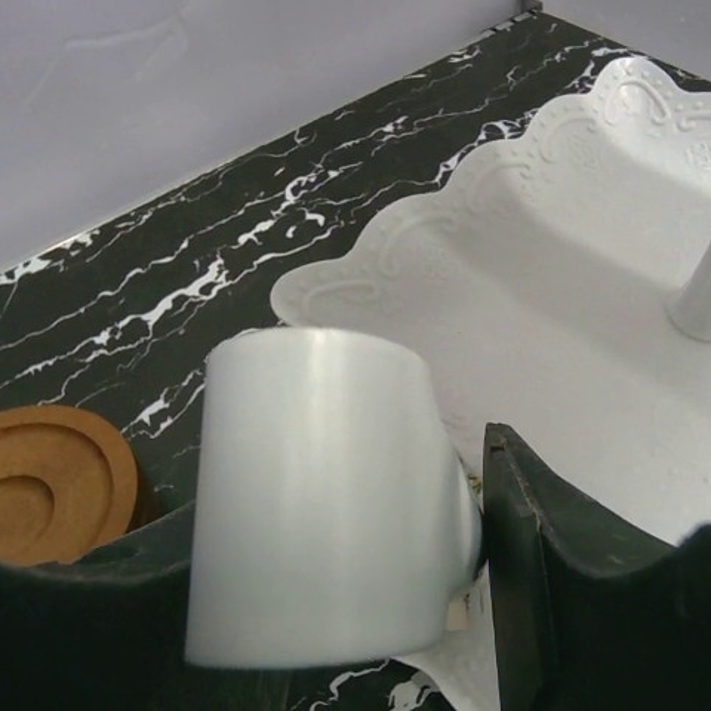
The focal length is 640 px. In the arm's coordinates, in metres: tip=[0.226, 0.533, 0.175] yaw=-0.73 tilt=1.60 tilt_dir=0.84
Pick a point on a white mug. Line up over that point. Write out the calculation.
White mug: at (338, 511)
Where the gripper would land: (426, 651)
Gap right in the picture: about -0.002 m
Gap up in the picture: about -0.050 m, after correcting for the viewing angle (in raw pixels, the point is above the landing spot)
Picture right, in the arm's axes = (cos(yaw), sin(yaw)) = (cos(-0.73), sin(-0.73)) = (0.745, -0.667)
Picture up, in the arm's axes = (-sin(yaw), cos(yaw)) = (0.667, 0.745)
Move = gap right * picture right + gap up * picture up = -0.002 * (0.745, -0.667) + (-0.050) * (0.667, 0.745) = (-0.035, -0.036) m
Goal = tip + move = (0.226, 0.533) + (-0.035, -0.036) = (0.191, 0.497) m
Distance to move = sqrt((-0.035)^2 + (-0.036)^2) = 0.050 m
Lined up before the move (within 0.02 m)? 0.050 >= 0.02, so no
